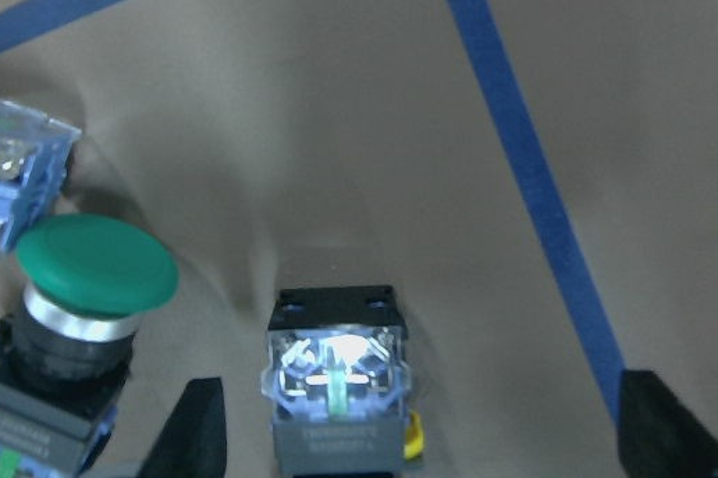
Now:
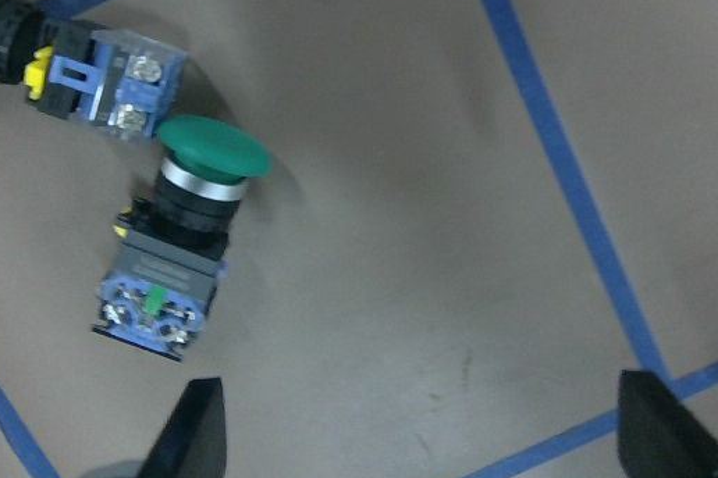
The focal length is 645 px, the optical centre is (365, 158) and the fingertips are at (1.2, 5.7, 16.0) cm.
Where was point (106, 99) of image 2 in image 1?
out of view
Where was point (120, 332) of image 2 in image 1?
out of view
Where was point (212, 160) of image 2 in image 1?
[83, 292]
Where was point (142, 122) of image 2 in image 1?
out of view
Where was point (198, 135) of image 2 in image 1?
[68, 256]
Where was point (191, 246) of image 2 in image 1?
[57, 398]
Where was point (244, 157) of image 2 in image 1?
[130, 286]
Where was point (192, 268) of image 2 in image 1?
[56, 428]
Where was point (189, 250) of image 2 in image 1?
[54, 404]
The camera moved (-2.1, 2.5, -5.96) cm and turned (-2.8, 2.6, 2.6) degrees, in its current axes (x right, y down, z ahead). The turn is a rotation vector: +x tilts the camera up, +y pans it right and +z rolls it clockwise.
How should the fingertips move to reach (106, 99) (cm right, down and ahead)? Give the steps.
Same point in image 1: out of view, so can't triangulate
Depth ~ 19.8 cm
Right of the camera = (x - centre x) * depth / focal length = (106 - 365) * 19.8 / 645 = -8.0 cm
Down from the camera = (y - centre y) * depth / focal length = (99 - 158) * 19.8 / 645 = -1.8 cm
From the fingertips = (right, down, depth) - fingertips = (-8.0, -1.8, 19.8) - (1.2, 5.7, 16.0) = (-9.2, -7.5, 3.8) cm
Between the fingers? no
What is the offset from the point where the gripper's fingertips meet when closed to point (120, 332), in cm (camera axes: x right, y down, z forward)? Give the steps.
Same point in image 1: out of view, so can't triangulate
Depth ~ 22.0 cm
Right of the camera = (x - centre x) * depth / focal length = (120 - 365) * 22.0 / 645 = -8.4 cm
Down from the camera = (y - centre y) * depth / focal length = (332 - 158) * 22.0 / 645 = 5.9 cm
From the fingertips = (right, down, depth) - fingertips = (-8.4, 5.9, 22.0) - (1.2, 5.7, 16.0) = (-9.6, 0.2, 6.0) cm
Between the fingers? no
